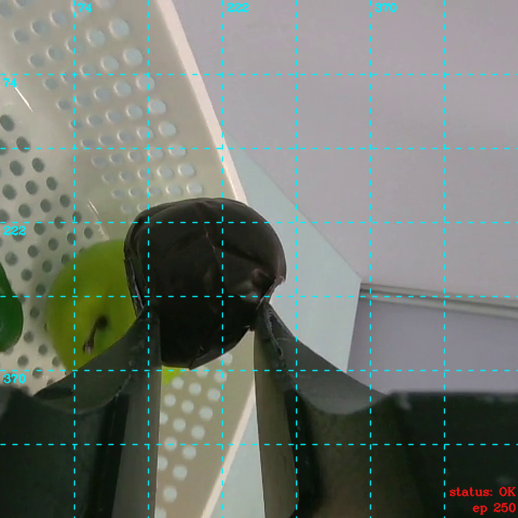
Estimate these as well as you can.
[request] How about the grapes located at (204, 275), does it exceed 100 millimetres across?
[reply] No
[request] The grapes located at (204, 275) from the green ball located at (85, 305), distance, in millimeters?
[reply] 91 millimetres
